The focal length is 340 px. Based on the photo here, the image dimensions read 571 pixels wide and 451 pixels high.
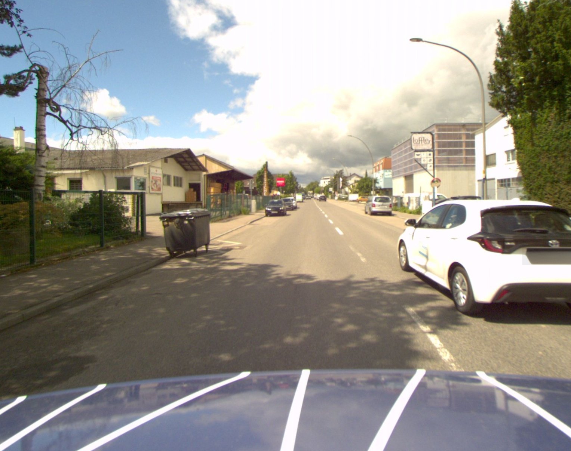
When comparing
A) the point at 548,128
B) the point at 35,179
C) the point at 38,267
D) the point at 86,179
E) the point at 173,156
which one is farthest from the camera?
the point at 173,156

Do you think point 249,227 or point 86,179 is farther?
point 86,179

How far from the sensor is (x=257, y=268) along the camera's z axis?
8397 mm

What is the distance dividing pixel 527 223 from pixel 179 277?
6.74 m

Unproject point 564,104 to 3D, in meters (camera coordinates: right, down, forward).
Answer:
(8.66, -3.73, 9.76)

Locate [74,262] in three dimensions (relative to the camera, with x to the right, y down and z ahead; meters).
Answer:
(-5.35, 0.92, 9.14)

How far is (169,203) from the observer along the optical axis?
32687mm

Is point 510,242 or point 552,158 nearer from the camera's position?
point 510,242

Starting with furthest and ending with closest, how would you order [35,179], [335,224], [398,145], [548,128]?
1. [398,145]
2. [335,224]
3. [35,179]
4. [548,128]

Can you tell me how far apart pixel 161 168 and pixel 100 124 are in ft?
65.9

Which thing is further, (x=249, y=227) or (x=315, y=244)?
(x=249, y=227)

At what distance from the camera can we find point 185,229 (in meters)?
9.30

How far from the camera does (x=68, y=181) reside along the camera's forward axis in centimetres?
2666

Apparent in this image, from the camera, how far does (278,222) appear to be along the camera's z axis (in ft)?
74.1

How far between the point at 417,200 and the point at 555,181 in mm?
16680

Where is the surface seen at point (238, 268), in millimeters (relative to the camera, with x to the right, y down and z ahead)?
(-1099, 1030, 8435)

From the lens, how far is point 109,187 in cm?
2638

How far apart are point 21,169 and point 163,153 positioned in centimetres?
2032

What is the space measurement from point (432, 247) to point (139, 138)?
10970mm

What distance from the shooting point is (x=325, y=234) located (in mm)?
14508

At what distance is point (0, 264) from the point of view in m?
8.30

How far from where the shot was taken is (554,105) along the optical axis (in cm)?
1013

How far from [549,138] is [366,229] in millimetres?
8013
